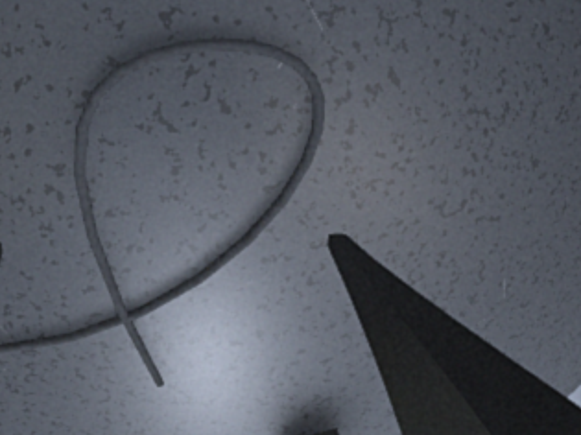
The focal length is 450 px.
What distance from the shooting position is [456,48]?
153mm

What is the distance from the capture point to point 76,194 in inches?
5.62

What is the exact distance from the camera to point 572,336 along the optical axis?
0.922ft

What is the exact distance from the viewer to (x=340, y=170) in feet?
0.540

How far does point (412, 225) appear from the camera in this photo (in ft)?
0.612

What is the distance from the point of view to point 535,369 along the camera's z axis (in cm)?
28.6

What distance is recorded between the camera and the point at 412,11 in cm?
14.3
